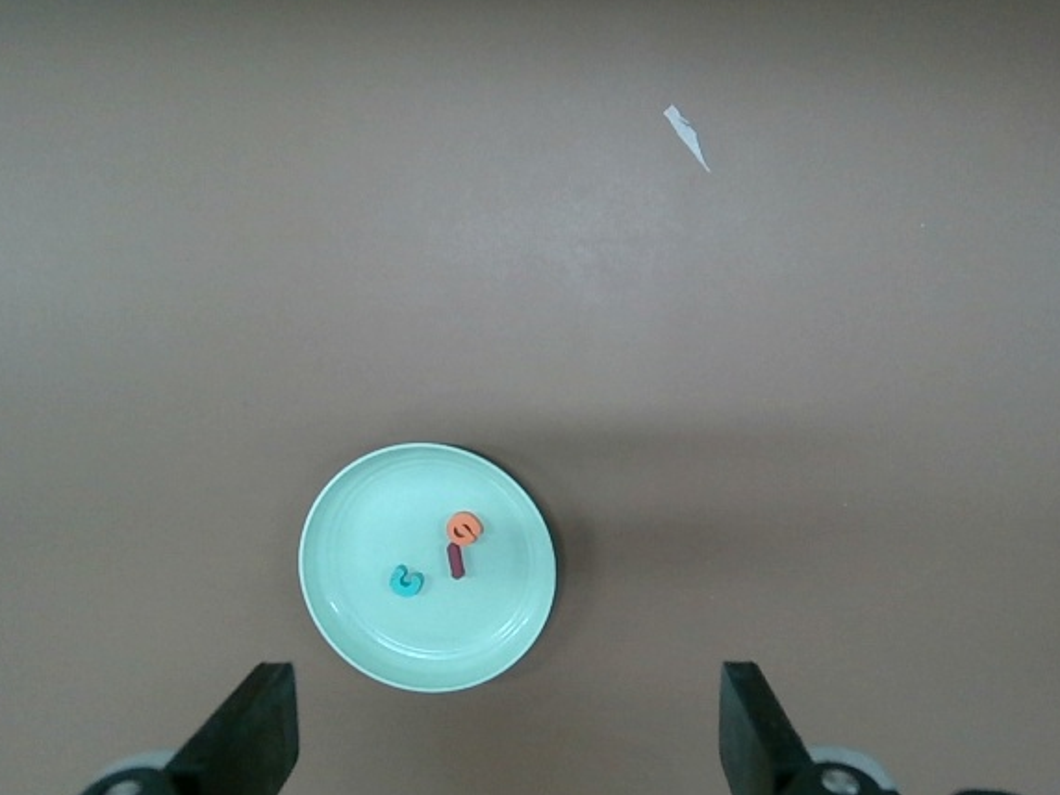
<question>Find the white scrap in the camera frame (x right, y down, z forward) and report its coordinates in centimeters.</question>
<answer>(8.3, -21.2, 51.6)</answer>
